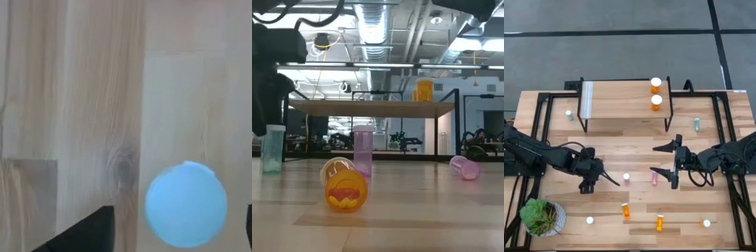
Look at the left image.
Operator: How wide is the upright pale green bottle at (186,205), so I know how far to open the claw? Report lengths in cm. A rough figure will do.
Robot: approximately 3 cm
